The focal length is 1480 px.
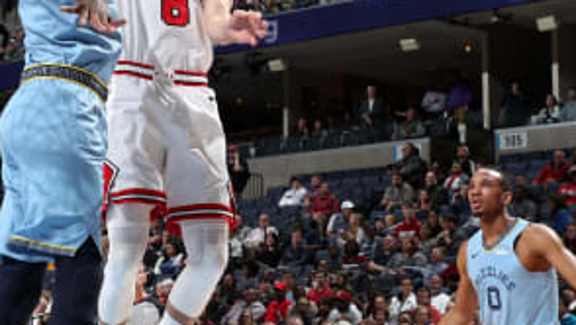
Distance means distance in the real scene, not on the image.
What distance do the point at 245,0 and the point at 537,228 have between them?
23828mm

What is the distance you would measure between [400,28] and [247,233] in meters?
7.50

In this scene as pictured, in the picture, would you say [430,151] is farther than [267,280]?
Yes

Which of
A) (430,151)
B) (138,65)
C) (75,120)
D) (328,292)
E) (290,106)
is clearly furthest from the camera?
(290,106)

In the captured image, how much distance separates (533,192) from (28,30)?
1566 centimetres

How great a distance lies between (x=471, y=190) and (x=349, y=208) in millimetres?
14458

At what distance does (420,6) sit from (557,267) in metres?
20.2

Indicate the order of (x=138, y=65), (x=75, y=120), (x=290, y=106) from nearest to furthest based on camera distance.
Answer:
(x=75, y=120) → (x=138, y=65) → (x=290, y=106)

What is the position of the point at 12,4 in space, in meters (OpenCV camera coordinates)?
(-6.88, -3.94, 36.53)

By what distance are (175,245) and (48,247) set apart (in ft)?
56.0

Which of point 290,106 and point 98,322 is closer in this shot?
point 98,322

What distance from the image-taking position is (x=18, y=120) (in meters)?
5.54

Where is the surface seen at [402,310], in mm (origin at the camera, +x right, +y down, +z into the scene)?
(1287, 1668, 17033)

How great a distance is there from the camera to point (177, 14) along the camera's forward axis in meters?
7.04

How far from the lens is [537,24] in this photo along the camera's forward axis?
93.2 feet

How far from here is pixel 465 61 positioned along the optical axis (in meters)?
33.6

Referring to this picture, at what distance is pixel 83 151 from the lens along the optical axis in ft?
18.2

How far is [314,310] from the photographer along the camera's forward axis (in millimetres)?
17681

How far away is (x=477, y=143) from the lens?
90.5 ft

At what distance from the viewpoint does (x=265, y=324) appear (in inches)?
680

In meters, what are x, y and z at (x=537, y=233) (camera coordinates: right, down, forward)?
(1.30, 0.37, 7.89)

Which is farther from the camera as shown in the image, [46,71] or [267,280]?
[267,280]

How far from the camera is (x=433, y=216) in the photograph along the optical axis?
20.9 metres
